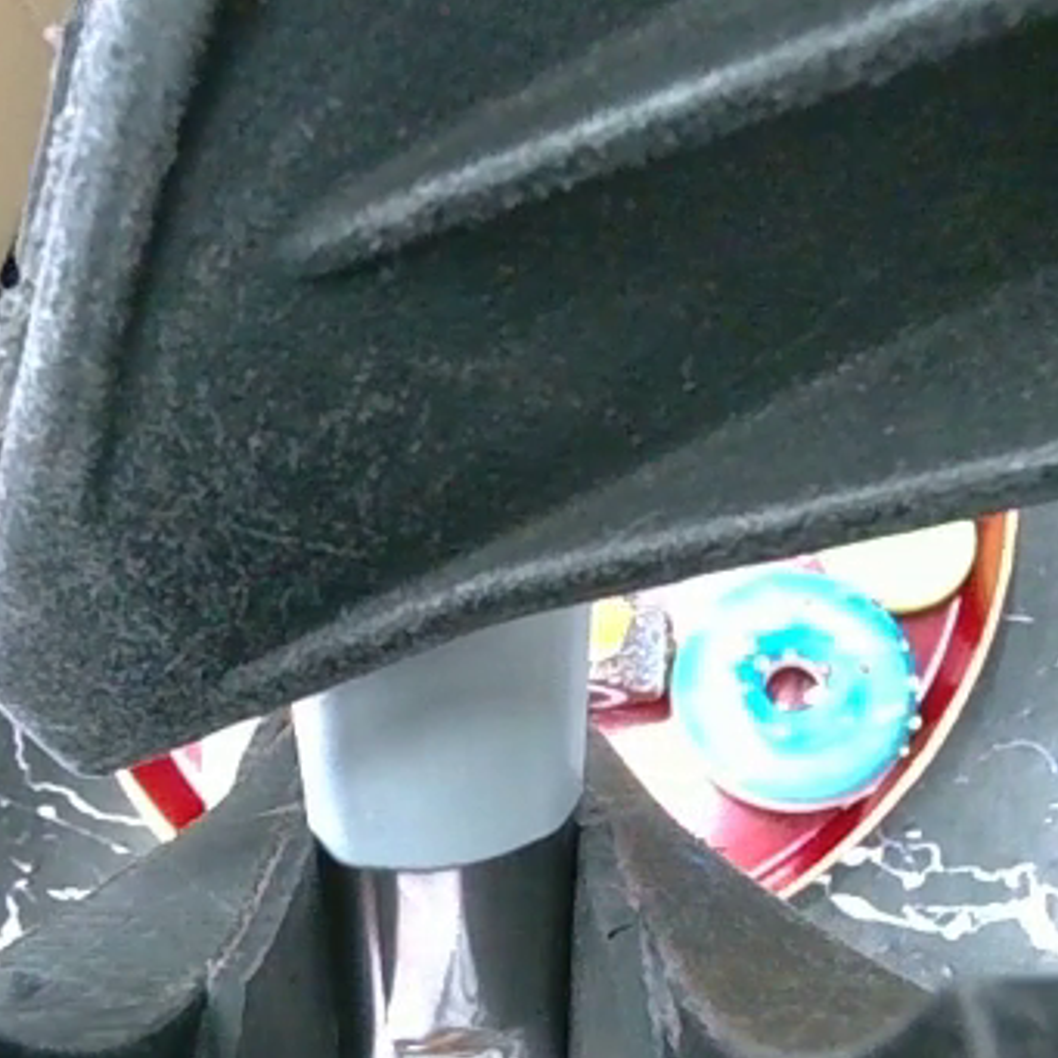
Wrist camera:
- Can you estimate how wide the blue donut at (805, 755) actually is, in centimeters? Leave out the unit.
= 6.5
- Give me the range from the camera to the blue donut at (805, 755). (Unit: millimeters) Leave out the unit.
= 368
